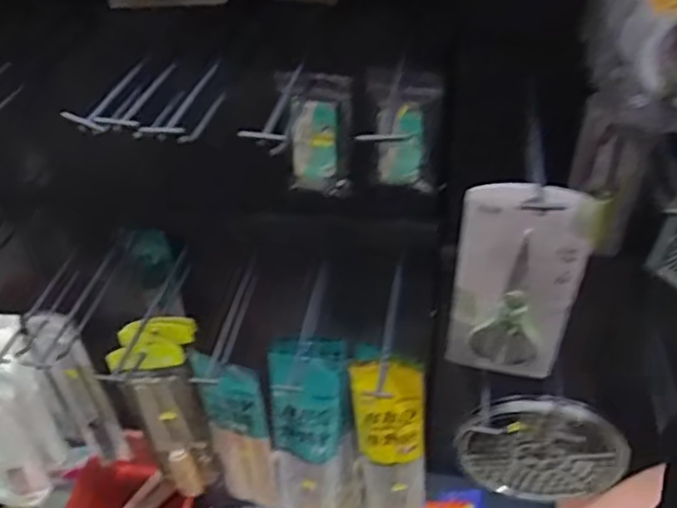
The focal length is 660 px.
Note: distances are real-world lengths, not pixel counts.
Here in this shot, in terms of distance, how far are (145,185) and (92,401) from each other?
0.367 m

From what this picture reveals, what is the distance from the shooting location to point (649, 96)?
0.508 m

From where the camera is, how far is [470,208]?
65.6 centimetres

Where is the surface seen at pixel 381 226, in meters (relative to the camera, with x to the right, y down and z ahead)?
(0.069, -0.045, 1.060)

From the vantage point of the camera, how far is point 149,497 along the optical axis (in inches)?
56.10

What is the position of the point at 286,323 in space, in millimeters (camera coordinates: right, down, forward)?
(-131, 177, 1686)

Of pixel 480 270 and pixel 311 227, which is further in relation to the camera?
pixel 311 227

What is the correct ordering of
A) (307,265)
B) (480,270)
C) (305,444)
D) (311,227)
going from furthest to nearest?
1. (307,265)
2. (311,227)
3. (305,444)
4. (480,270)

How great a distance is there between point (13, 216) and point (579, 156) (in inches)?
41.11

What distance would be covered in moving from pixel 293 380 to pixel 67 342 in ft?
1.173

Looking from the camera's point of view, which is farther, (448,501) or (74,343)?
(448,501)

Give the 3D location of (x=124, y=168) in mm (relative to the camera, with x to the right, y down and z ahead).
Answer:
(-342, -136, 1059)

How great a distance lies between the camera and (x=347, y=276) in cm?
122.3

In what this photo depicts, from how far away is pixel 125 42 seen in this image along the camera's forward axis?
35.07 inches

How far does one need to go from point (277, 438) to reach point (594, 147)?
59.4cm

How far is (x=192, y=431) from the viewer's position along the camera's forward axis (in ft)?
3.262

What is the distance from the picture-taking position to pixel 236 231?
3.765 feet

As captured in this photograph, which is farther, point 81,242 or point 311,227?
point 81,242

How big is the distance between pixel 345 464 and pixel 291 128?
0.557 metres

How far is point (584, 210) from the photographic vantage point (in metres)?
0.633

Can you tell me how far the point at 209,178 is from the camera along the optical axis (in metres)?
1.036

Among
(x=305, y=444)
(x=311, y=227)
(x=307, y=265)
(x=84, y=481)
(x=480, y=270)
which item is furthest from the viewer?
(x=84, y=481)

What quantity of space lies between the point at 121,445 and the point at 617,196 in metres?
0.919
